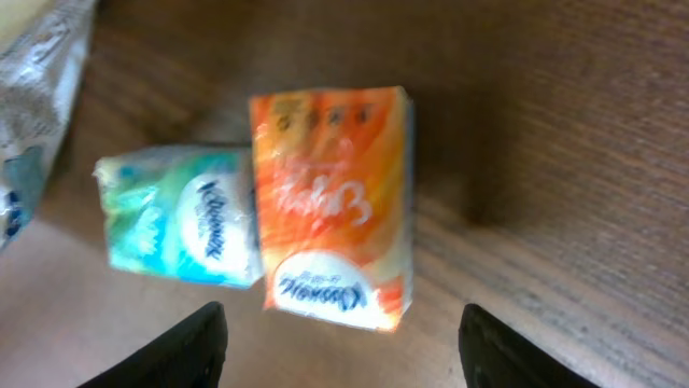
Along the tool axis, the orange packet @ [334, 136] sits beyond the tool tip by 2.9 centimetres.
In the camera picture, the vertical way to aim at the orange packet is up.
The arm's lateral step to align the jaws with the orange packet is 0.2 centimetres left.
